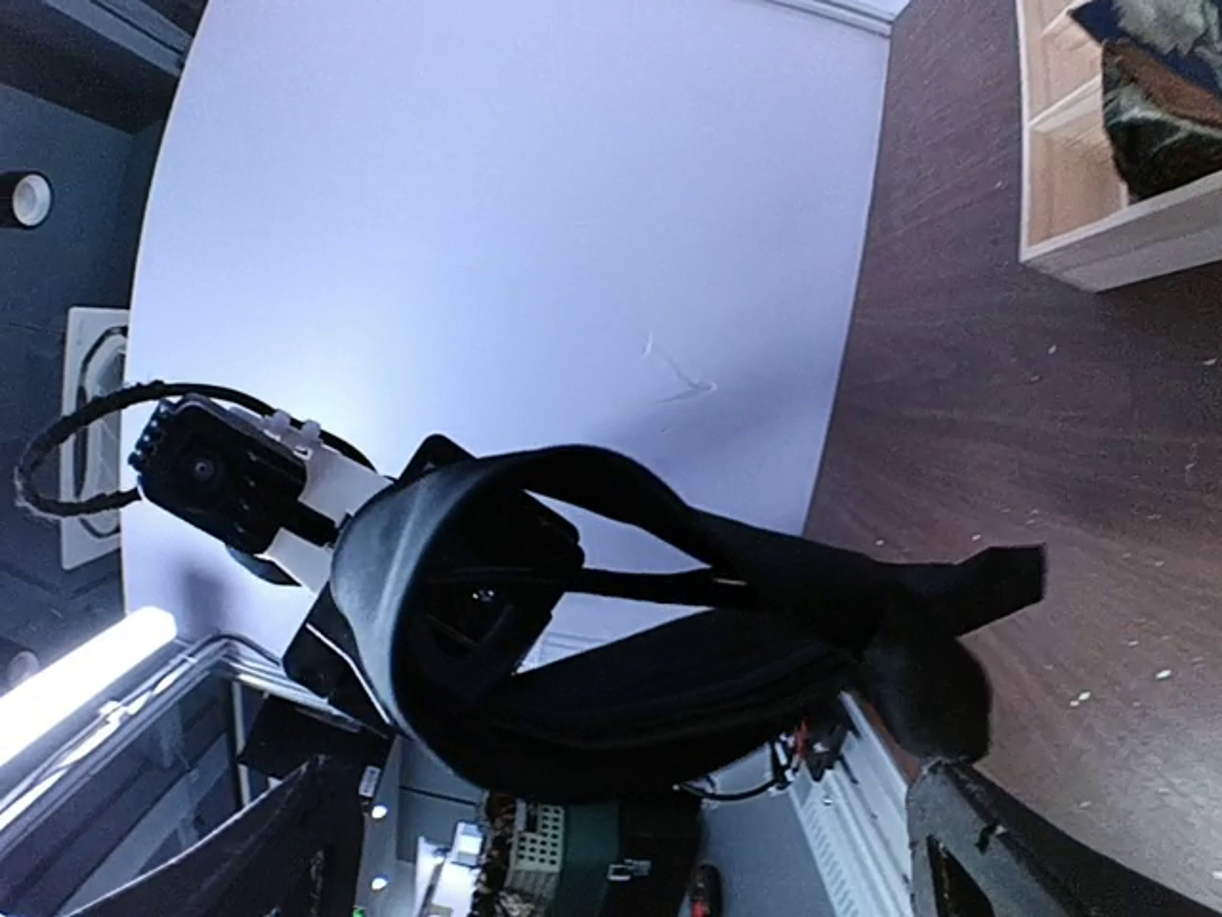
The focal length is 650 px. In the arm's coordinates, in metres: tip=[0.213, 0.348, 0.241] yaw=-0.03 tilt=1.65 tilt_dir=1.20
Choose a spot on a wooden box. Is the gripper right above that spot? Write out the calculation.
Wooden box: pixel (1096, 239)
Where the gripper would land: right of the image
Gap right in the image ≈ 0.181 m, after correcting for the viewing angle (in raw pixels, the point is left of the landing spot)
Gap up in the image ≈ 0.140 m
Image right, in the arm's axes = (cos(yaw), sin(yaw)) = (cos(-0.03), sin(-0.03)) = (1.000, -0.030)
Image up, in the arm's axes = (-sin(yaw), cos(yaw)) = (0.030, 1.000)
Move = gap right · image right + gap up · image up = 0.181 · (1.000, -0.030) + 0.140 · (0.030, 1.000) = (0.185, 0.135) m
Goal = tip + move = (0.213, 0.348) + (0.185, 0.135) = (0.398, 0.483) m
Distance to move = √(0.185² + 0.135²) = 0.229 m
Lined up (within 0.02 m)? 0.229 ≥ 0.02, so no
